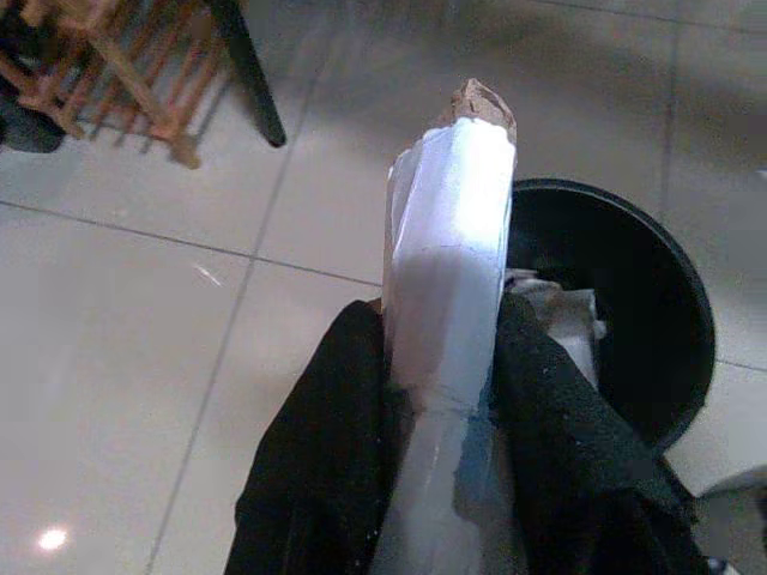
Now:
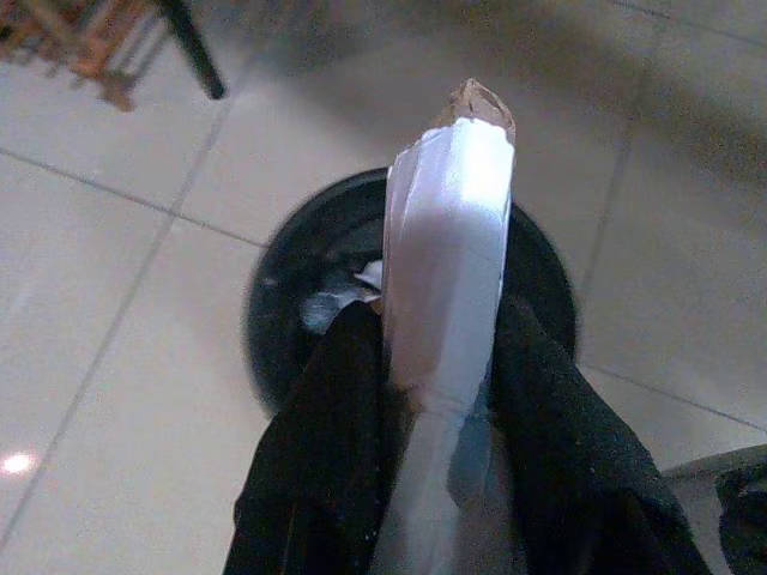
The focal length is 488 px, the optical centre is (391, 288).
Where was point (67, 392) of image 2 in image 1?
[175, 442]
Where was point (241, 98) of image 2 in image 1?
[299, 143]
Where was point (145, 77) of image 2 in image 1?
[208, 134]
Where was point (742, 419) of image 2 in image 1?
out of view
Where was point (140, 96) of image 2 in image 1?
[205, 152]
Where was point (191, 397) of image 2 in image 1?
hidden
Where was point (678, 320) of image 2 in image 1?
[749, 297]
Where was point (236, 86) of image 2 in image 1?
[293, 133]
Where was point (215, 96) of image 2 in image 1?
[275, 144]
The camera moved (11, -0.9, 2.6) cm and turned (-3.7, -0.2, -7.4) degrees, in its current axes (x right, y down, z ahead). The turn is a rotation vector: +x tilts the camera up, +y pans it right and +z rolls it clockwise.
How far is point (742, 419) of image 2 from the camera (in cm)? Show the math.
Same point in image 1: out of view, so can't triangulate
Estimated depth ~ 59.9 cm
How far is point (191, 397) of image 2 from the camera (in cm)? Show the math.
Same point in image 1: hidden, so can't triangulate
Estimated depth ~ 59.0 cm
